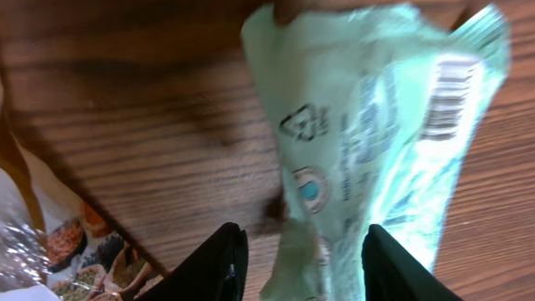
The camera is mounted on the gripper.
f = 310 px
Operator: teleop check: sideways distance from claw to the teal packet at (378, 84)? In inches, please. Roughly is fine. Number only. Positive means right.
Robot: +1
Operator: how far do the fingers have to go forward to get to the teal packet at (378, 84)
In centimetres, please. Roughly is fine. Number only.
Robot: 2
